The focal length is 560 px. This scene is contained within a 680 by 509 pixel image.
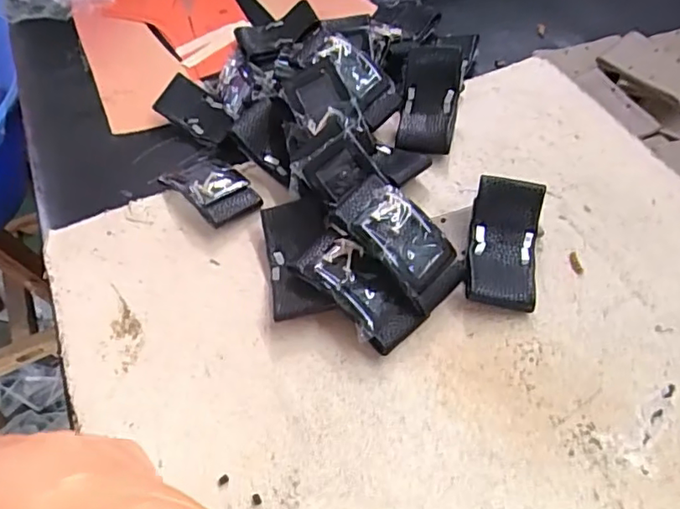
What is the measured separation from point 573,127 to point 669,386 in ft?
0.487

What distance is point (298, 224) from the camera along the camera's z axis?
261 mm

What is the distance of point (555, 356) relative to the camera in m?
0.227

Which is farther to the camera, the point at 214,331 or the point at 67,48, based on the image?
the point at 67,48

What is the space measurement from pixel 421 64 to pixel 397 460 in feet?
0.680

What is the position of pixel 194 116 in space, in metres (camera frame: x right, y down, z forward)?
(-0.090, -0.086, 0.350)

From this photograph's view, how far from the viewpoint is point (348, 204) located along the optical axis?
0.776 feet

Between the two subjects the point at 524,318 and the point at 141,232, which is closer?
the point at 524,318

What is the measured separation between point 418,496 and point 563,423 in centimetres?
6.1

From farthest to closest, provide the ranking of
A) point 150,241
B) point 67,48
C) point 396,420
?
1. point 67,48
2. point 150,241
3. point 396,420

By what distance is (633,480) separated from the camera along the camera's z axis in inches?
7.80

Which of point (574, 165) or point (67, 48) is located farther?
point (67, 48)

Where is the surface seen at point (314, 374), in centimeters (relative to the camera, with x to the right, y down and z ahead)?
(-1.0, 4.9, 22.9)

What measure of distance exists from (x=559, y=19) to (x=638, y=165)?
30.7 cm

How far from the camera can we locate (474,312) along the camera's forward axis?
0.240m

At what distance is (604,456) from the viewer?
0.667ft

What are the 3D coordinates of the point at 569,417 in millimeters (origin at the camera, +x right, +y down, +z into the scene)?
(86, 61, 212)

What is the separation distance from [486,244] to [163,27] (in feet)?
1.012

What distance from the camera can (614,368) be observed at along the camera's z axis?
0.732 ft

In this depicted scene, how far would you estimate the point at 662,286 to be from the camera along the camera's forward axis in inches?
9.59

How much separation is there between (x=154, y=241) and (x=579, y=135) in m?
0.227

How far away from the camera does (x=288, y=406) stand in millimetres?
222

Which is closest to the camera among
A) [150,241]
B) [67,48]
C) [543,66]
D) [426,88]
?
[150,241]
